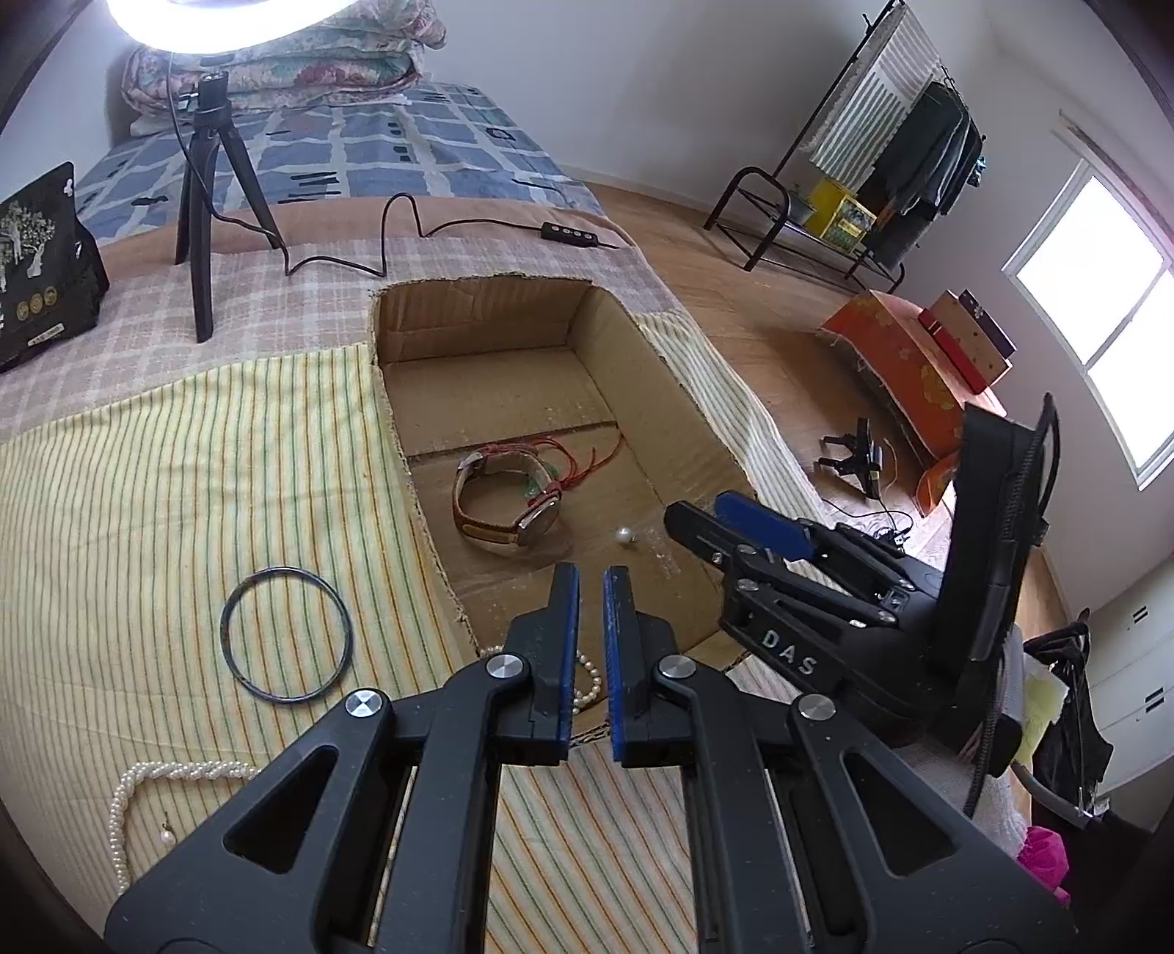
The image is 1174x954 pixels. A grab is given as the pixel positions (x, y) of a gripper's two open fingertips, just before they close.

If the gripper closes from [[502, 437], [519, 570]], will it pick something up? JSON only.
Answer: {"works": true}

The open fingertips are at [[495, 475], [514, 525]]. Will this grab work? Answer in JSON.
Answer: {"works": false, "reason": "too_narrow"}

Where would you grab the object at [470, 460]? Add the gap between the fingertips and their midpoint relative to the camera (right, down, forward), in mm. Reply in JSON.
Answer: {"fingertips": [[437, 470], [571, 528]], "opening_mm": 81, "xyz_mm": [-46, 20, 245]}

